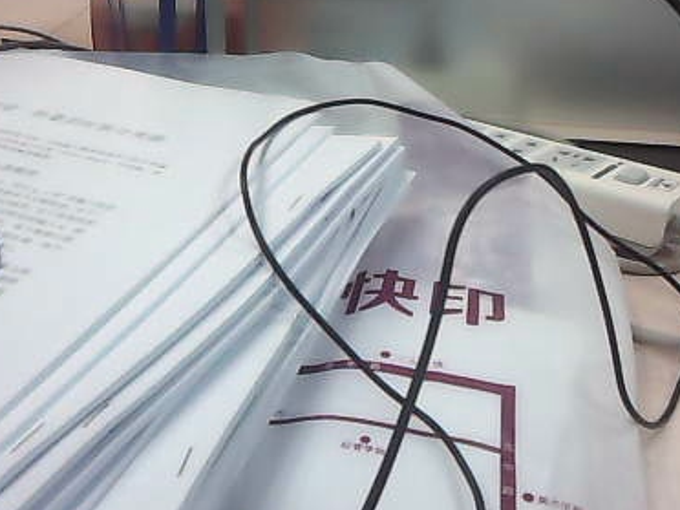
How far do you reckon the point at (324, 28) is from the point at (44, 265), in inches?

15.9

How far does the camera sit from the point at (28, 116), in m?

0.408

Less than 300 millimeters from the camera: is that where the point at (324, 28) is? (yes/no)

no

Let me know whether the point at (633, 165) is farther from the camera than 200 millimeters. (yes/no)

yes

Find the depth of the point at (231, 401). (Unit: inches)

10.2

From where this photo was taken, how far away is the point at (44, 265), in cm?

29.6

